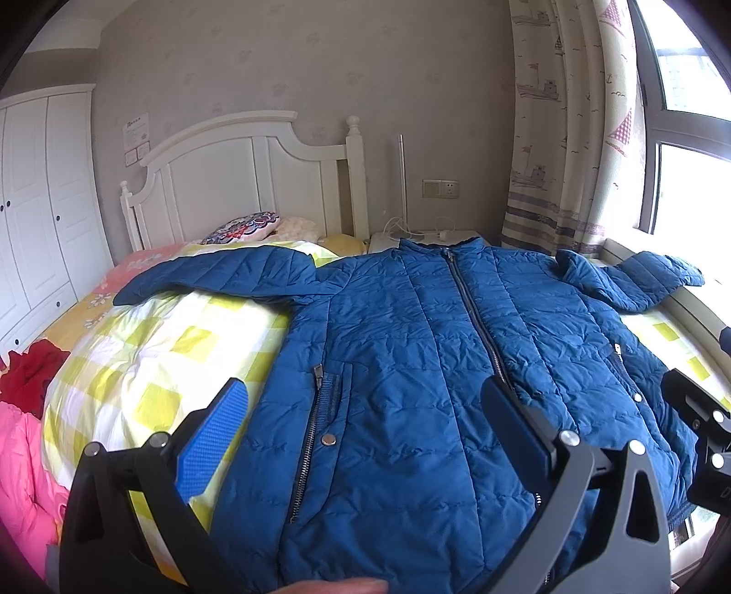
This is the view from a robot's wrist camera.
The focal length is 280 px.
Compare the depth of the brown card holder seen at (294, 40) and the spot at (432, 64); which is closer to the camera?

no brown card holder visible

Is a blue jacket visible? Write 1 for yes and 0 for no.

1

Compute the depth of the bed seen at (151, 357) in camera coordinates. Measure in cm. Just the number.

29.6

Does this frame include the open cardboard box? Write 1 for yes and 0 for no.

0

